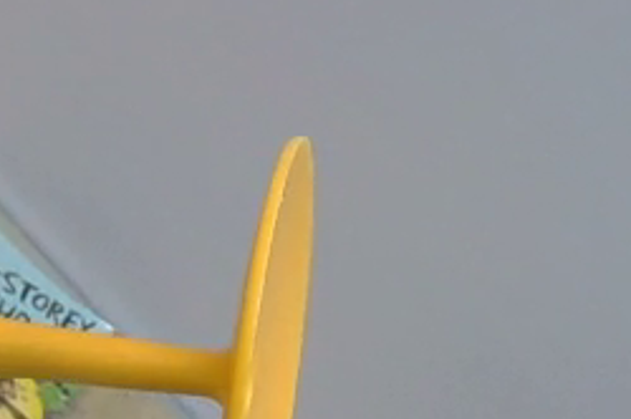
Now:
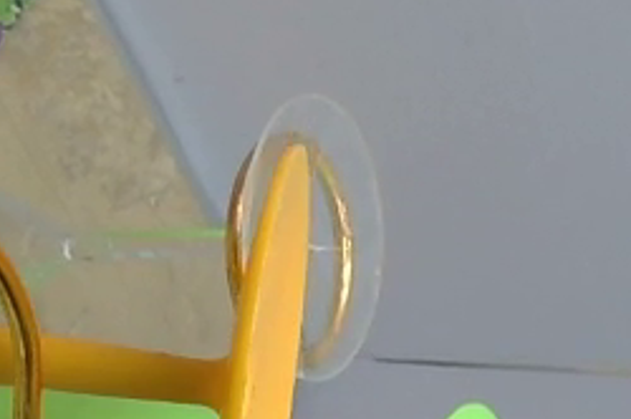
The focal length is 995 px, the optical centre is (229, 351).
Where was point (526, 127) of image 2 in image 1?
[527, 405]
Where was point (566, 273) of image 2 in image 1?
out of view
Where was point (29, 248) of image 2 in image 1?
out of view
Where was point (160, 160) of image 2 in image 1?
out of view
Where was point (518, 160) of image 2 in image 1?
out of view
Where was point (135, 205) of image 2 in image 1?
out of view
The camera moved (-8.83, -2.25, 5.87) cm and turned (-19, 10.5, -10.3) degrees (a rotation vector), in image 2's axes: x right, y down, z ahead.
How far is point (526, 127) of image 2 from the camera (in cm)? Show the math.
Match in image 1: (527, 405)
Lens distortion: small
Without the rotation = (527, 405) rotated by (19, -10.5, 10.3) degrees = (357, 110)
Shift in x = 357 - 526 = -169 px
Pixels from centre = 357 - 229 = 128 px
Depth = (focal length × move right - pixels from centre × move ahead) / shift = (995 × (-8.83) - 128 × 5.87) / (-169) = (-8785.85 - 751.36) / (-169) = -9537.21 / (-169) = 56.4 cm
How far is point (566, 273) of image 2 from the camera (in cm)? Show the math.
Match in image 1: out of view, so can't triangulate
Estimated depth ≈ 64.2 cm
